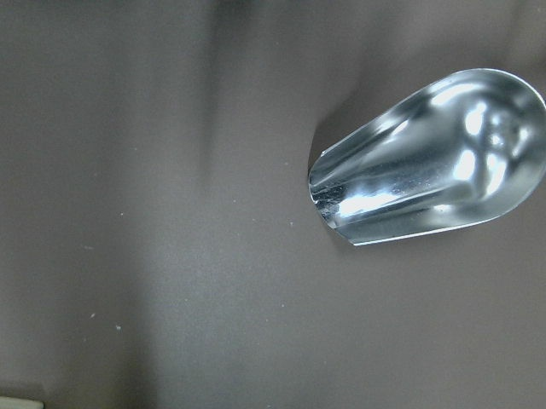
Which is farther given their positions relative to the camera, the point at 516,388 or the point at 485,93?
the point at 516,388

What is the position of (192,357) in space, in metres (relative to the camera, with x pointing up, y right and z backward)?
(-0.114, -0.061, -0.292)

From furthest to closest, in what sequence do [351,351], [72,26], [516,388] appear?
[516,388] > [351,351] > [72,26]

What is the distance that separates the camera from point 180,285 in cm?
27.9

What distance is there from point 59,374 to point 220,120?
8.46 inches

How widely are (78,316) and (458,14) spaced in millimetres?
330

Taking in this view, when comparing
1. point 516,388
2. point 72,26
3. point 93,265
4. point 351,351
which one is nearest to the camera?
point 72,26

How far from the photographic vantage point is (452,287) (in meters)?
0.308

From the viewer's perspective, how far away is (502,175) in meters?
0.254

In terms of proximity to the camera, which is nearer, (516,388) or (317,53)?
(317,53)

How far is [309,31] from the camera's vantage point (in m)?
0.252

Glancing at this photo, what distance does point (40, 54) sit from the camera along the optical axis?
0.772 feet

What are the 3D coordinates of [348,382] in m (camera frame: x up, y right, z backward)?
(-0.143, 0.059, -0.314)

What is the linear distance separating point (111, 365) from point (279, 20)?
265 millimetres

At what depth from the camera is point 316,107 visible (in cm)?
26.3

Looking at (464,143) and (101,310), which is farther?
(101,310)

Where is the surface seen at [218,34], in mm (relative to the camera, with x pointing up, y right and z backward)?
(105, -34, -245)

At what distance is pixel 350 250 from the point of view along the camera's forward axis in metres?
0.289

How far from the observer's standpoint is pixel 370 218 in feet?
0.881

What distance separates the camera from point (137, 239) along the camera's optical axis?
0.268 m

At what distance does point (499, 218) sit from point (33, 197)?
0.329 m

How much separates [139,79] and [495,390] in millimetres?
372

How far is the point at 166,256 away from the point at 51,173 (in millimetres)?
91
